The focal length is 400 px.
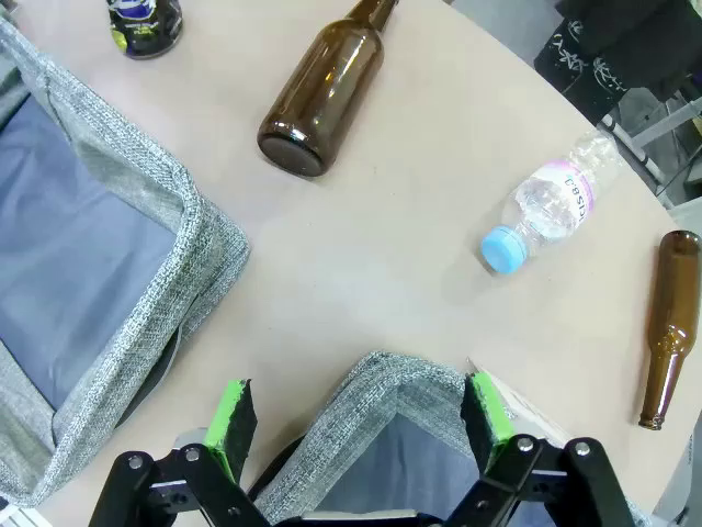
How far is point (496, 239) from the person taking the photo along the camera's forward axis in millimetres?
256

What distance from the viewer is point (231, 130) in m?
0.273

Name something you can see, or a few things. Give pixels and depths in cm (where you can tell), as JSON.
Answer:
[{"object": "clear bottle", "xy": [542, 208]}, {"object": "brown bottle", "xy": [324, 89], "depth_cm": 23.8}]

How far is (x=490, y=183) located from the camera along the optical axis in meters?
0.298

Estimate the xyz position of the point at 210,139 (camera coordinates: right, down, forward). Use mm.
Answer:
(-105, -97, 269)

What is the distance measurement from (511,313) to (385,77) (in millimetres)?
216

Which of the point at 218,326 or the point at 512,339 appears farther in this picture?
the point at 512,339

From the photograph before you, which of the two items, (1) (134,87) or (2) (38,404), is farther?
(1) (134,87)

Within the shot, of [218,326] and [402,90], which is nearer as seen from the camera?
[218,326]

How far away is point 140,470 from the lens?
0.272ft

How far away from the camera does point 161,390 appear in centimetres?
23.8

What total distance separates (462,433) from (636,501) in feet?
0.838

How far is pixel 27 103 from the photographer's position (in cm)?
24.0

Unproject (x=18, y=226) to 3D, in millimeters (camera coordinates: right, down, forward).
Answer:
(-264, -35, 231)

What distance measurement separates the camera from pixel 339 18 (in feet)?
0.998

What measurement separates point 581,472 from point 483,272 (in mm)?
219

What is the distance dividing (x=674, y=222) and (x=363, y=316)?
37.2 cm

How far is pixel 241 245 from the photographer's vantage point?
25.6cm
